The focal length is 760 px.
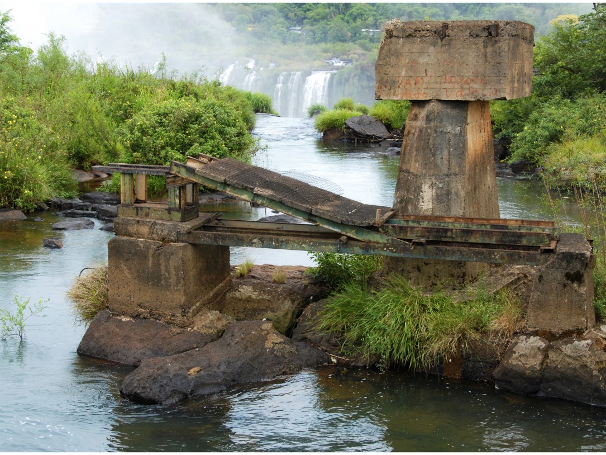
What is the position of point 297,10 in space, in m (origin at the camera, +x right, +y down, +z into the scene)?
(-0.54, -20.96, 74.00)

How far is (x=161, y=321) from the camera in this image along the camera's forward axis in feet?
27.9

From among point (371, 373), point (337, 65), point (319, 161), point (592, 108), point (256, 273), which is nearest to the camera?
point (371, 373)

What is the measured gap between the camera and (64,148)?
19518mm

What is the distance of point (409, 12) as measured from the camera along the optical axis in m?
62.9

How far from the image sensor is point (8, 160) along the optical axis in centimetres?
1639

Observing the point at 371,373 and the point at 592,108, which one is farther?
the point at 592,108

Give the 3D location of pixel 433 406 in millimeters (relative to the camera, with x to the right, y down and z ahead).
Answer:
(1271, 1741, 7429)

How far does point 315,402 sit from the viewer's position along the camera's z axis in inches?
295

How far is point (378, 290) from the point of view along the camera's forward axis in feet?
29.0

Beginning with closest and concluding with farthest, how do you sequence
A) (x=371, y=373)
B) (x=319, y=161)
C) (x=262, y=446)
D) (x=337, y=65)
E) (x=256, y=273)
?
(x=262, y=446), (x=371, y=373), (x=256, y=273), (x=319, y=161), (x=337, y=65)

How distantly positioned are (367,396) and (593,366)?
2.20 meters

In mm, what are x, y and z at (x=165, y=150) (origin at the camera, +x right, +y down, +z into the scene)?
(-2838, -1586, 15782)

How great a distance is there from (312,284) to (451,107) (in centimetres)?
266

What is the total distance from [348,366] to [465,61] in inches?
140

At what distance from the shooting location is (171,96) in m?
20.7

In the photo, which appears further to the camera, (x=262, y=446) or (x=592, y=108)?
(x=592, y=108)

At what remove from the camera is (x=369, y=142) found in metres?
30.0

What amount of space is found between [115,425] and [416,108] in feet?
15.6

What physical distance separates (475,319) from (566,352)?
0.98m

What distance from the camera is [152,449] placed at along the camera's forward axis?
656 cm

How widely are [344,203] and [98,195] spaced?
10480mm

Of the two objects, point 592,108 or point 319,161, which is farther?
point 319,161
